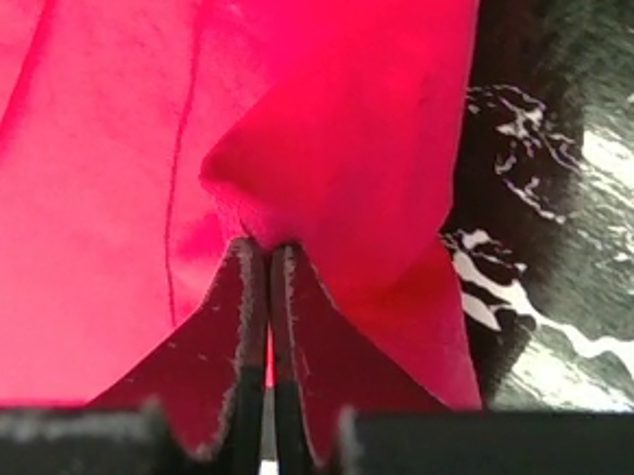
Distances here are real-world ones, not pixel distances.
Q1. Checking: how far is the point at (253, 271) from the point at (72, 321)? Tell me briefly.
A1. Around 0.229 m, point to point.

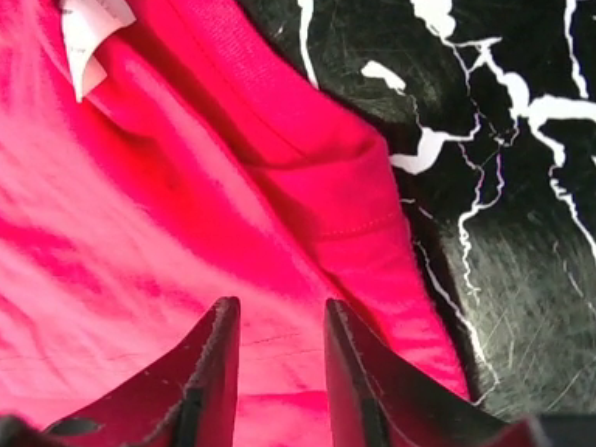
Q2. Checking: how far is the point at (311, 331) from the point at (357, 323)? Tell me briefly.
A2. Around 0.059 m, point to point.

